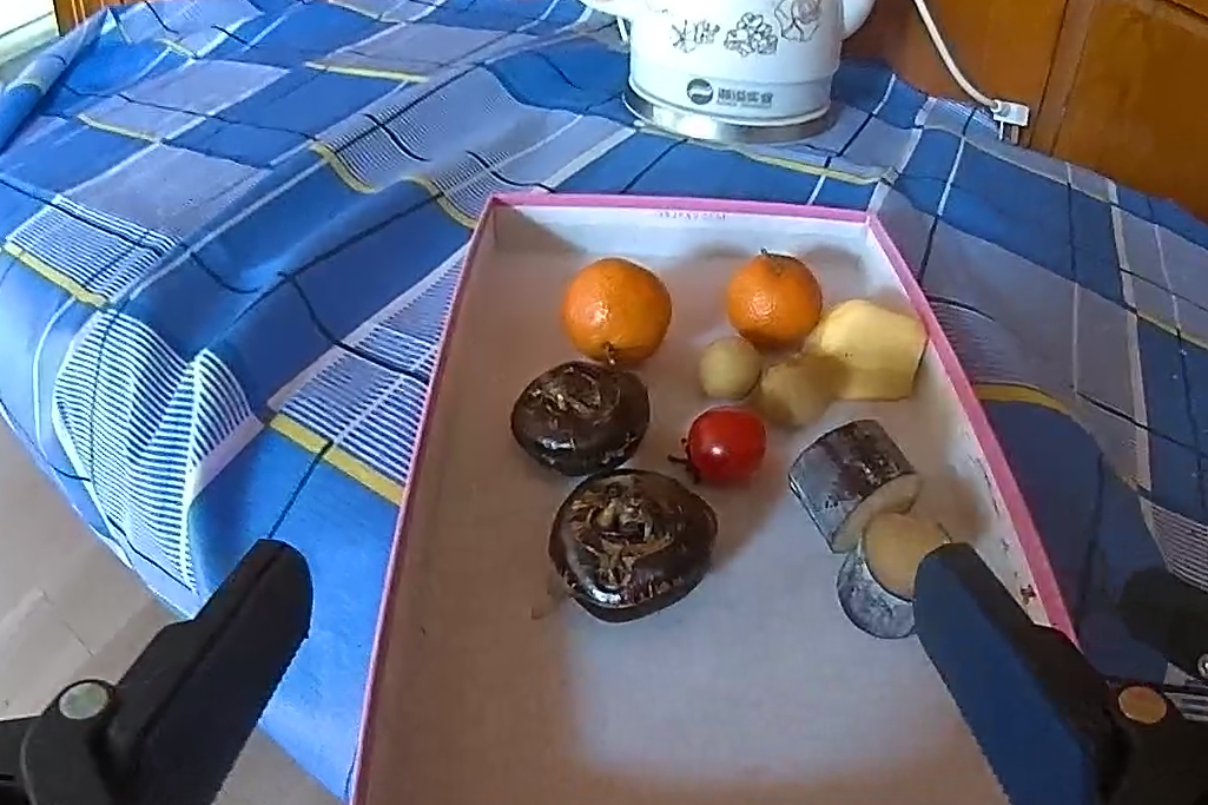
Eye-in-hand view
Q1. how far is it the pink-rimmed shallow cardboard tray at (731, 779) to the white ceramic electric kettle at (744, 2)
No need to be exact.
A1. Approx. 41 centimetres.

Q2. is the small red fruit at (724, 444) thinner than 1.4 centimetres across
Answer yes or no.
A2. No.

Q3. What's the z-distance of the small red fruit at (724, 444) from the camera? No need to be exact.
A3. Approx. 23 centimetres.

Q4. What's the depth of the pink-rimmed shallow cardboard tray at (731, 779) in this frame? No need to be exact.
A4. Approx. 16 centimetres.

